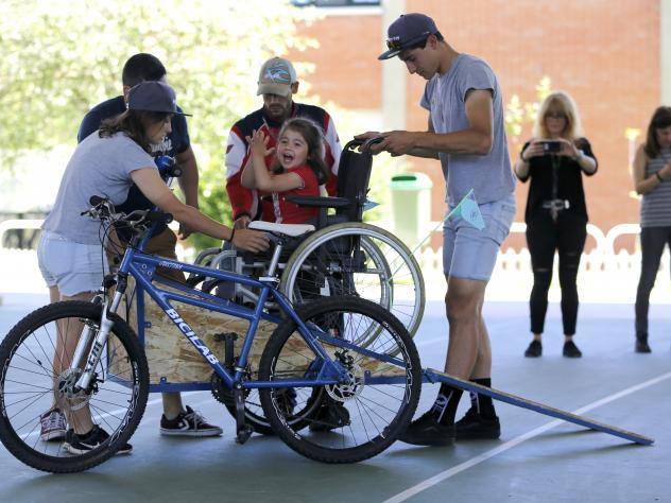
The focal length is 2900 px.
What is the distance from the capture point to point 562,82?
61.4 metres

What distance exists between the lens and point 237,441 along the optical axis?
14.4 m

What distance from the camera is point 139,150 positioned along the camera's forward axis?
13468 millimetres

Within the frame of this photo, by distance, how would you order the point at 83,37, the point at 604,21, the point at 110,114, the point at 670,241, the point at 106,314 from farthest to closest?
1. the point at 604,21
2. the point at 83,37
3. the point at 670,241
4. the point at 110,114
5. the point at 106,314

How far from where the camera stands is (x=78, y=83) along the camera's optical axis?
53796mm

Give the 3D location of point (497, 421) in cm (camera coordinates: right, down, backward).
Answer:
(84, 88, -1500)

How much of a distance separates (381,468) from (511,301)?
2353 cm

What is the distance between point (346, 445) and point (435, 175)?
47907 millimetres

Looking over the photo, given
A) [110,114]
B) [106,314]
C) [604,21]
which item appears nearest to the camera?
[106,314]

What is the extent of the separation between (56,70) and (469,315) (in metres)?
39.8

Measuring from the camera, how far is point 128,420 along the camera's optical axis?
1306 cm

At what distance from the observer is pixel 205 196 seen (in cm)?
4748

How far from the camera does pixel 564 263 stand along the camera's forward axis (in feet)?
76.1

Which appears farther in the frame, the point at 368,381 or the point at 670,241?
the point at 670,241

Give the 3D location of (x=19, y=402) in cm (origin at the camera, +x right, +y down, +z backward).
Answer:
(-163, 78, -1499)

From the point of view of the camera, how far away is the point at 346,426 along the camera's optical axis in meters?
15.0

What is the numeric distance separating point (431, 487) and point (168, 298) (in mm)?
1625

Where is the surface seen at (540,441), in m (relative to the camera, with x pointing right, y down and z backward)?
(1.04, 0.97, -14.78)

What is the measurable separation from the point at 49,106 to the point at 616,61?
494 inches

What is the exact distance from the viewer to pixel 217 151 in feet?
170

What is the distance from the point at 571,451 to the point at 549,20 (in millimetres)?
47480

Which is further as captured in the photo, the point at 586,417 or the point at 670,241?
the point at 670,241

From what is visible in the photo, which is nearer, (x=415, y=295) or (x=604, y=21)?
(x=415, y=295)
